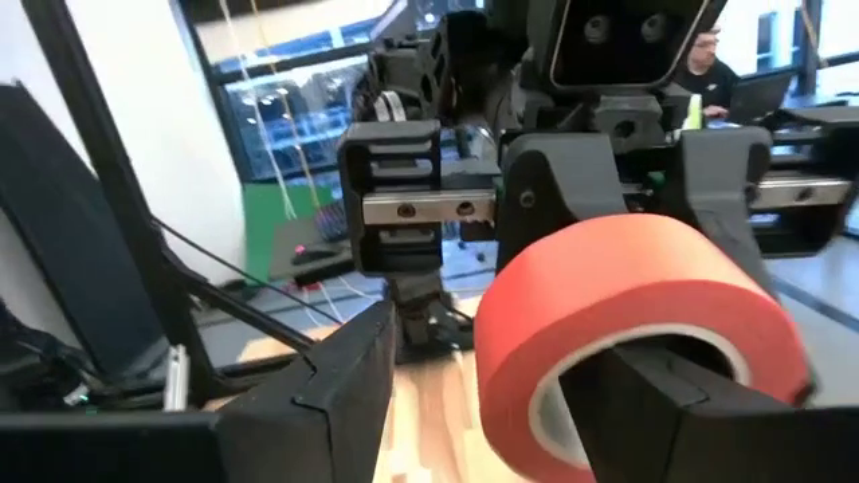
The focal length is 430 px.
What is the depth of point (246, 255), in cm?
351.4
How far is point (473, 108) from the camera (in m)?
0.270
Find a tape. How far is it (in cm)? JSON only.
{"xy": [624, 279], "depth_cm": 7.9}
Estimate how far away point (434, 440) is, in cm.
53.2
